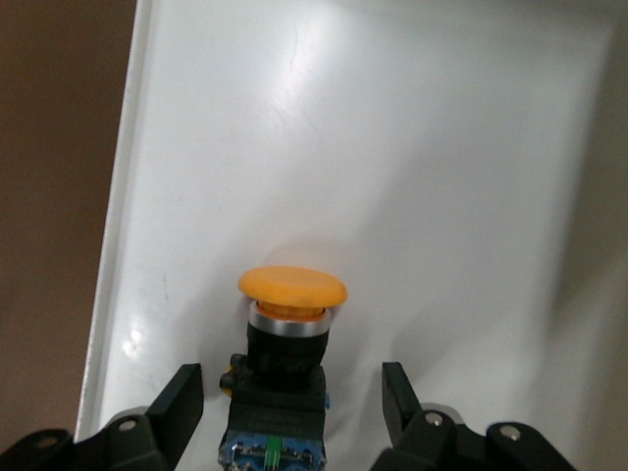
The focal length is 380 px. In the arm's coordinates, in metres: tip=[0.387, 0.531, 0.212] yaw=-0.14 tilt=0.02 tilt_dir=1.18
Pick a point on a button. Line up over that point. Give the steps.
Button: at (287, 343)
Going straight down, the gripper lands at: (291, 375)
Error right in the image ≈ 0.001 m
Error up in the image ≈ 0.027 m
Image right, in the arm's axes = (cos(yaw), sin(yaw)) = (cos(-0.14), sin(-0.14)) = (0.990, -0.140)
Image up, in the arm's axes = (-sin(yaw), cos(yaw)) = (0.140, 0.990)
Move = error right × image right + error up × image up = 0.001 × (0.990, -0.140) + 0.027 × (0.140, 0.990) = (0.005, 0.027) m
Goal = tip + move = (0.387, 0.531) + (0.005, 0.027) = (0.392, 0.558) m
Distance to move = √(0.005² + 0.027²) = 0.027 m
Lined up before the move (within 0.02 m)? 0.027 ≥ 0.02, so no
